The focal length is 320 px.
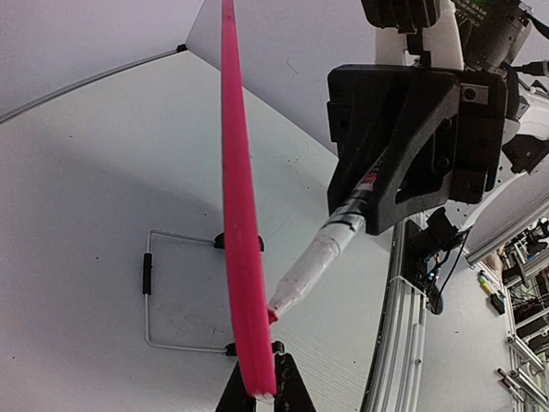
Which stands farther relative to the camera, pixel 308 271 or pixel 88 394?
pixel 88 394

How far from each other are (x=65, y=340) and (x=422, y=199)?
352mm

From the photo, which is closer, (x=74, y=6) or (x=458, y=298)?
(x=74, y=6)

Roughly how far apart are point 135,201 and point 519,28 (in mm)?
470

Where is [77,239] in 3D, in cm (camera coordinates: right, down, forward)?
(-24.6, 4.3, 34.1)

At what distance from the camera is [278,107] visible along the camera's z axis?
804 millimetres

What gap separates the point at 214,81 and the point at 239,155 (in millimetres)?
741

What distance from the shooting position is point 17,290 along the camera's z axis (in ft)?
0.862

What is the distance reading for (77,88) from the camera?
0.491 m

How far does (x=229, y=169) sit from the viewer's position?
2.66 inches

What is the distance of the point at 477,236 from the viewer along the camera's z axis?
0.798m

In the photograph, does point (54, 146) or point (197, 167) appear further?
point (197, 167)

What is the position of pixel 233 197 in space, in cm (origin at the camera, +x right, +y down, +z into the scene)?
(-0.8, -0.2, 6.3)

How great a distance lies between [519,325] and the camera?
1.383 meters

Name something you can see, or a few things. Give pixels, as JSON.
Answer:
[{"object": "wire stand", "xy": [147, 293]}]

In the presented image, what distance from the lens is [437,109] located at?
11.7 cm

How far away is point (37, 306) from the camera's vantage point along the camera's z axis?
0.268 metres

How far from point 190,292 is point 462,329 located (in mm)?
621
